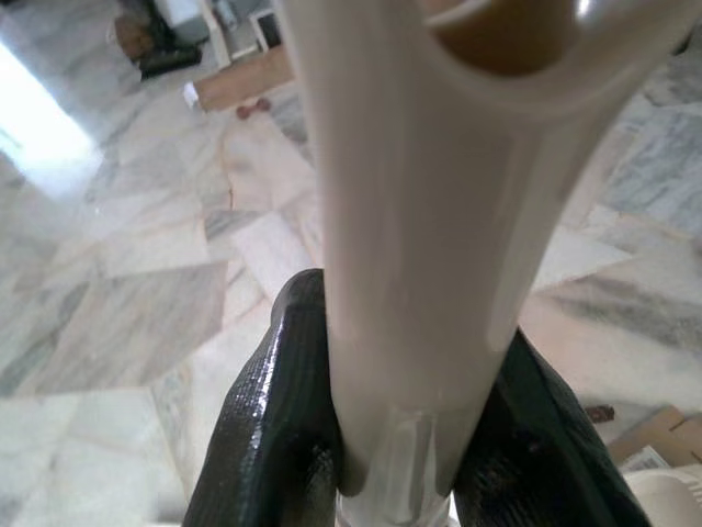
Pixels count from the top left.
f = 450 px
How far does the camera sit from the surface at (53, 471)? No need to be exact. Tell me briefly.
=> Roughly 87 centimetres from the viewpoint.
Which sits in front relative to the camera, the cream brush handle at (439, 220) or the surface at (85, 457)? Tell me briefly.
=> The cream brush handle at (439, 220), I think.
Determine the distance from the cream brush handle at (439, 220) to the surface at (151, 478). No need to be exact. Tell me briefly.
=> Around 94 centimetres, point to point.
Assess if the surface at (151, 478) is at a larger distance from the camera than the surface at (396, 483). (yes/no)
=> yes
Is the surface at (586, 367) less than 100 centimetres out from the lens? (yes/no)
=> yes
